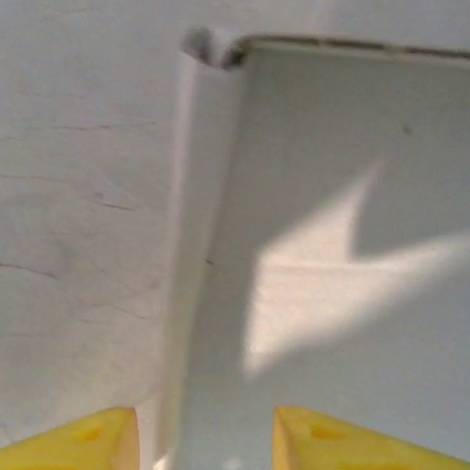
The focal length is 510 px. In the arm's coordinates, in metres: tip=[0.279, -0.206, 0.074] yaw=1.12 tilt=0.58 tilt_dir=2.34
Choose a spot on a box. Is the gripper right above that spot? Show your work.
Box: at (397, 247)
Going straight down, the gripper lands at: (162, 380)
Gap right in the picture ≈ 0.074 m
Gap up in the picture ≈ 0.039 m
Picture right, in the arm's axes = (cos(yaw), sin(yaw)) = (cos(1.12), sin(1.12)) = (0.436, 0.900)
Picture up, in the arm's axes = (-sin(yaw), cos(yaw)) = (-0.900, 0.436)
Move = gap right × picture right + gap up × picture up = 0.074 × (0.436, 0.900) + 0.039 × (-0.900, 0.436) = (-0.003, 0.084) m
Target = tip + move = (0.279, -0.206) + (-0.003, 0.084) = (0.276, -0.122) m
Length of the move = √((-0.003)² + 0.084²) = 0.084 m
Lined up (within 0.02 m)? 0.084 ≥ 0.02, so no
